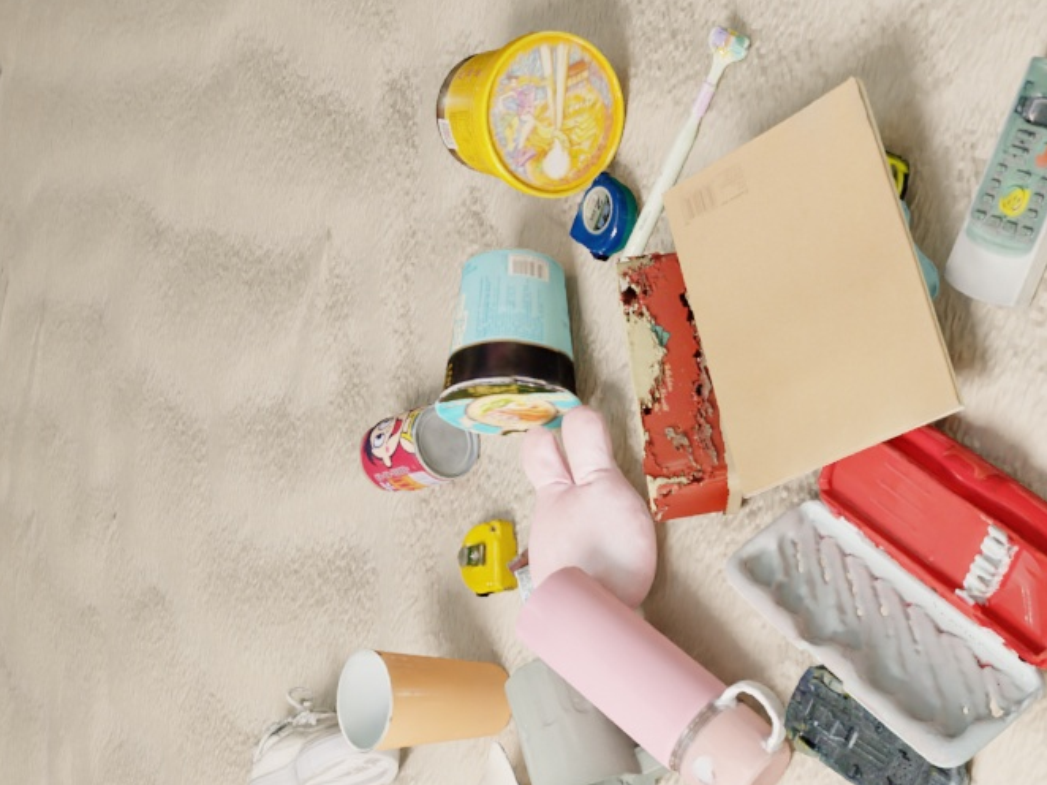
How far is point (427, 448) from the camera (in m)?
1.189
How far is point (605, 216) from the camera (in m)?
1.071
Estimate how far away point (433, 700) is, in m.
1.093
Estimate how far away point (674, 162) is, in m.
1.025
